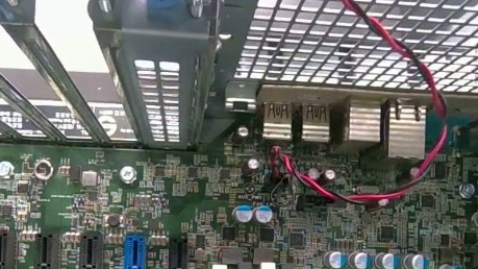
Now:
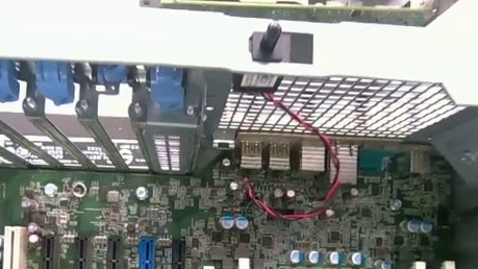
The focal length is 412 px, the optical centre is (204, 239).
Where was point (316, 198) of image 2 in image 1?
[362, 182]
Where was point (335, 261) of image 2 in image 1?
[390, 265]
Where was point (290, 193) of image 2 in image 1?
[329, 174]
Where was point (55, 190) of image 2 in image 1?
[11, 170]
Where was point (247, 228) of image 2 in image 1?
[270, 222]
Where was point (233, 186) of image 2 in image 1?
[253, 164]
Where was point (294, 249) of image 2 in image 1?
[333, 250]
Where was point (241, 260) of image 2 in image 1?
[263, 264]
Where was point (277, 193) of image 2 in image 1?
[312, 174]
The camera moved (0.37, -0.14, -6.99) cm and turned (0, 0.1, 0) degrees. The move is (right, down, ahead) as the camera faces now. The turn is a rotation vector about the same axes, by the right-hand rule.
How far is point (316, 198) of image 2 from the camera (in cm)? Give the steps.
Match in image 1: (362, 182)
Lens distortion: small
Corrected for the turn = (362, 182) rotated by (0, -0.1, 0) degrees = (361, 182)
Parallax in x = 361 - 316 = 45 px
Pixels from centre = 361 - 204 = 157 px
Depth = (focal length × move right - pixels from centre × move ahead) / parallax = (412 × 0.37 - 157 × (-6.99)) / 45 = (152.44 - (-1097.43)) / 45 = 1249.87 / 45 = 27.8 cm
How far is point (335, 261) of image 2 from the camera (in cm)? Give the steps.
Match in image 1: (390, 265)
Lens distortion: small
Corrected for the turn = (390, 265) rotated by (0, -0.1, 0) degrees = (389, 265)
Parallax in x = 389 - 335 = 54 px
Pixels from centre = 389 - 204 = 185 px
Depth = (focal length × move right - pixels from centre × move ahead) / parallax = (412 × 0.37 - 185 × (-6.99)) / 54 = (152.44 - (-1293.15)) / 54 = 1445.59 / 54 = 26.8 cm
